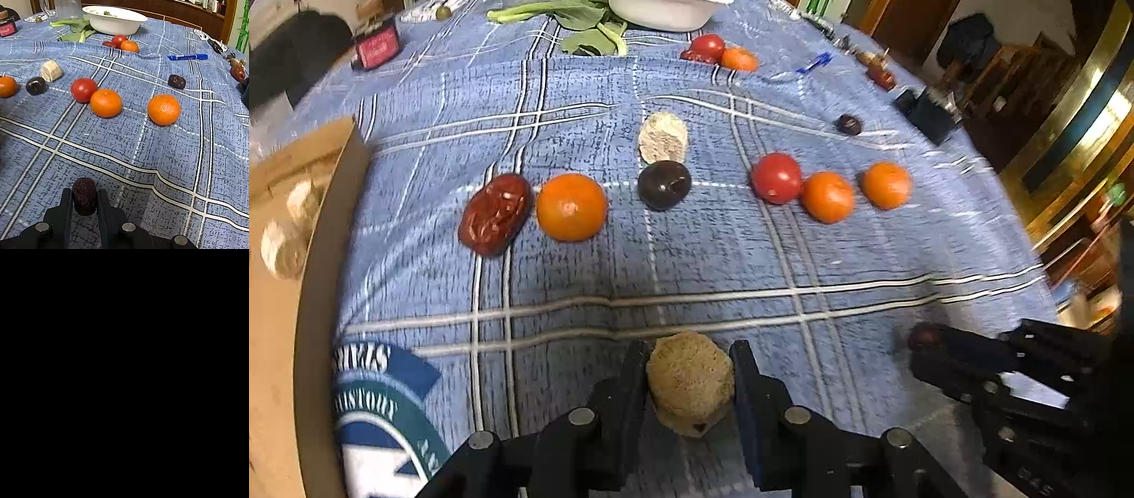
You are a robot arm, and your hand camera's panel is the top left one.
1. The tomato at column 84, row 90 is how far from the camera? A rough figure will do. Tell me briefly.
It's 187mm away.
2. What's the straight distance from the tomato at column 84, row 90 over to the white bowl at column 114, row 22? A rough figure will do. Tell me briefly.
The distance is about 226mm.
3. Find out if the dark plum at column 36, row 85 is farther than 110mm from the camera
yep
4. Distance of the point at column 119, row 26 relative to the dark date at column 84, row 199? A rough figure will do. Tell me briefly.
roughly 348mm
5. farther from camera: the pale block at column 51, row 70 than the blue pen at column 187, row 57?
nope
